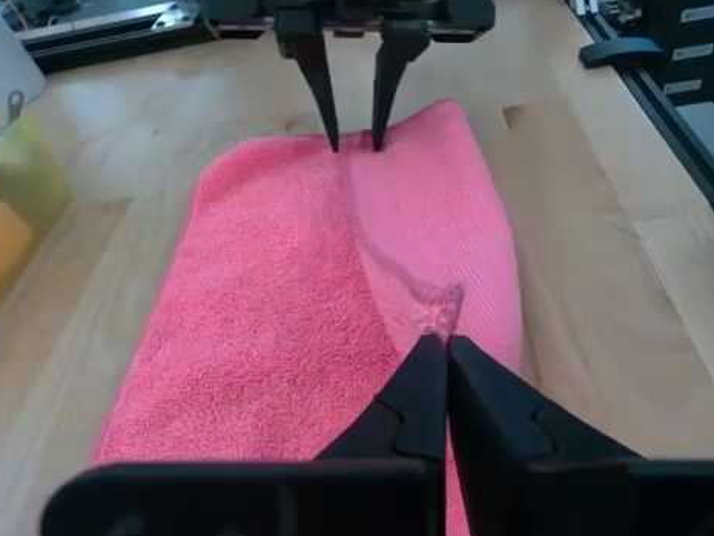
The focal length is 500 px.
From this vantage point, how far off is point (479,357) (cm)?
roughly 9.1 cm

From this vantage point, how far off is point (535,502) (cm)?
roughly 5.3 cm

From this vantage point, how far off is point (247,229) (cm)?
roughly 32.2 cm

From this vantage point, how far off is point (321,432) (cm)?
roughly 21.7 cm

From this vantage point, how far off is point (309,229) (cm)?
roughly 30.6 cm

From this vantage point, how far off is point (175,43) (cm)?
roughly 60.3 cm

